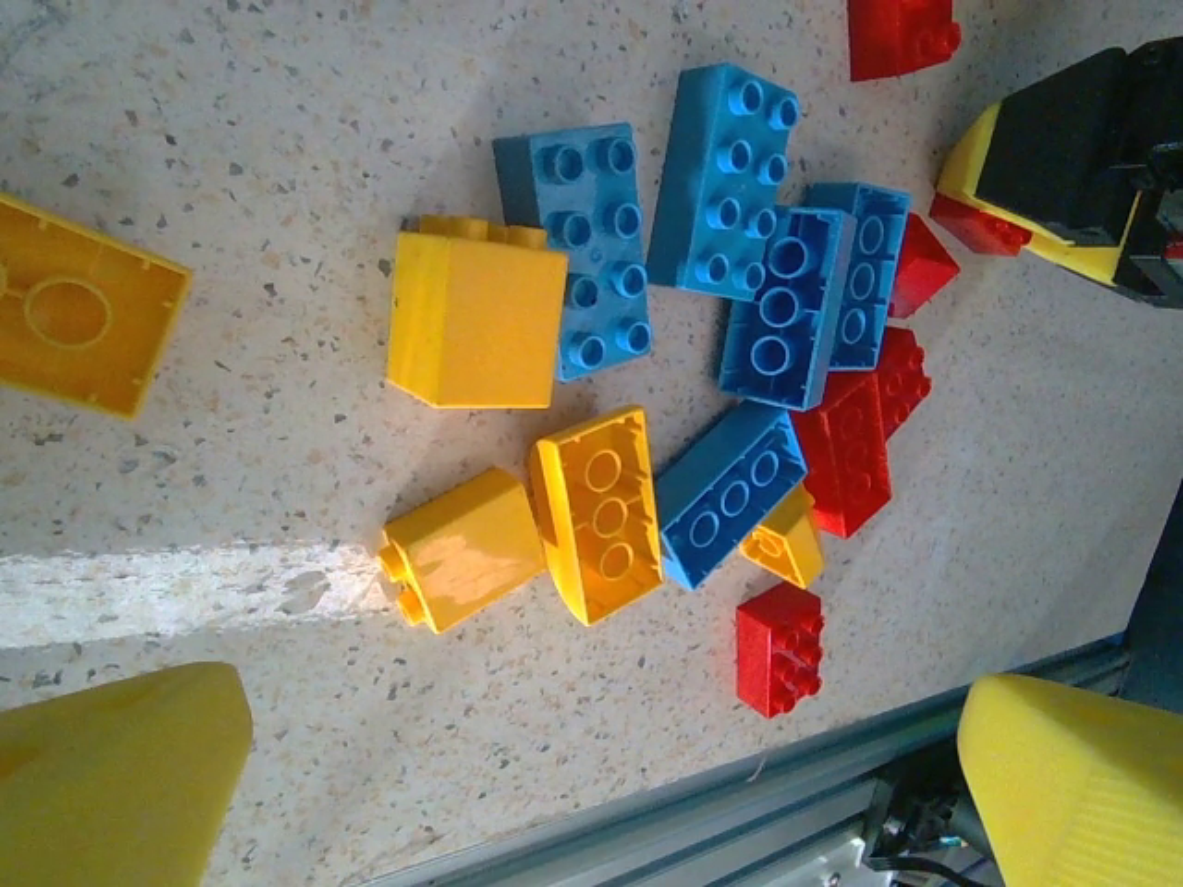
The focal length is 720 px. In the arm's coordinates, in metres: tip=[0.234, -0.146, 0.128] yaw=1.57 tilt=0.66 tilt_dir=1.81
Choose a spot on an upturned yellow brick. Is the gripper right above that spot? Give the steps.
Upturned yellow brick: pixel (76, 305)
Going straight down, the gripper lands at: (324, 458)
Offset right in the picture ≈ -0.046 m
Offset up in the picture ≈ 0.045 m
Picture right, in the arm's axes = (cos(yaw), sin(yaw)) = (cos(1.57), sin(1.57)) = (0.001, 1.000)
Picture up, in the arm's axes = (-sin(yaw), cos(yaw)) = (-1.000, 0.001)
Move = offset right × picture right + offset up × picture up = -0.046 × (0.001, 1.000) + 0.045 × (-1.000, 0.001) = (-0.045, -0.046) m
Goal = tip + move = (0.234, -0.146) + (-0.045, -0.046) = (0.189, -0.192) m
Distance to move = √((-0.045)² + (-0.046)²) = 0.064 m
Lined up (within 0.02 m)? 0.064 ≥ 0.02, so no
